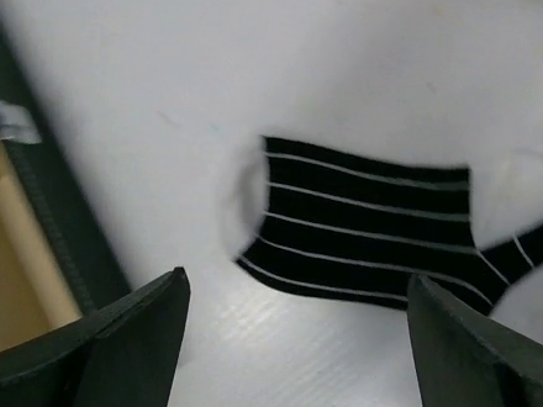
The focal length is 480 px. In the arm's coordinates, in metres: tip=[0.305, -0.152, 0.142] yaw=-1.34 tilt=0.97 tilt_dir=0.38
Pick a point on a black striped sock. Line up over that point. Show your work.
Black striped sock: pixel (367, 230)
Spot straight below the gripper: (352, 273)
Gap right in the picture ≈ 0.008 m
Gap up in the picture ≈ 0.025 m
Picture right, in the arm's axes = (cos(yaw), sin(yaw)) = (cos(-1.34), sin(-1.34)) = (0.229, -0.973)
Picture up, in the arm's axes = (-sin(yaw), cos(yaw)) = (0.973, 0.229)
Move = gap right × picture right + gap up × picture up = 0.008 × (0.229, -0.973) + 0.025 × (0.973, 0.229) = (0.026, -0.002) m
Target = tip + move = (0.305, -0.152) + (0.026, -0.002) = (0.331, -0.154) m
Distance to move = √(0.026² + (-0.002)²) = 0.026 m
Lined up to begin with (within 0.02 m)? 0.026 ≥ 0.02, so no
